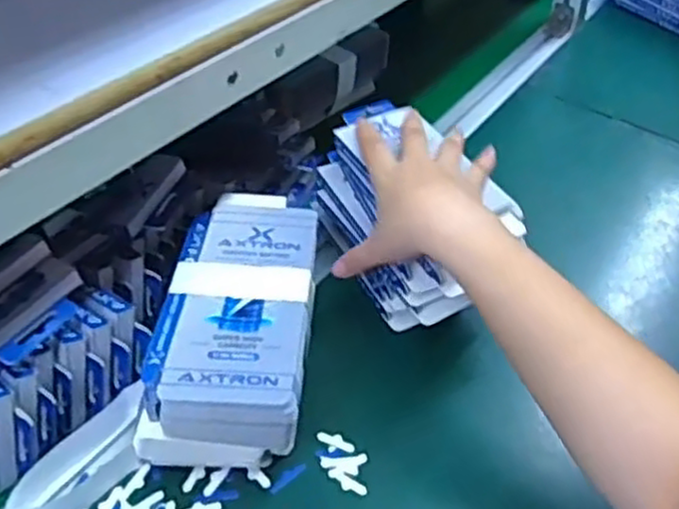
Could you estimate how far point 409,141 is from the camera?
1.839ft

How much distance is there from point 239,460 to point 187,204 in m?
0.196

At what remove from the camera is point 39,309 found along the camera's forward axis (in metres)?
0.473

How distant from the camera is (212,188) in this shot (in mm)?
599

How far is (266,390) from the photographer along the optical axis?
46.1 centimetres

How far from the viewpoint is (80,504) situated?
1.625 feet

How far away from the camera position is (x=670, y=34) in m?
0.945

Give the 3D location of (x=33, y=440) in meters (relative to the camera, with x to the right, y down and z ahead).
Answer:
(-0.177, 0.108, 0.494)

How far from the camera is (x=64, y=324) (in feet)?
1.608

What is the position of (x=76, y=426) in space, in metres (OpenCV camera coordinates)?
(-0.160, 0.105, 0.516)

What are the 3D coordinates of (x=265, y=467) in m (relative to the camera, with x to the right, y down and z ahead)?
(-0.042, 0.135, 0.508)

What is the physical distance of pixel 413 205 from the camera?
18.86 inches

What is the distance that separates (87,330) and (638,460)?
34.0 cm

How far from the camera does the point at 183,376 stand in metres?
0.462
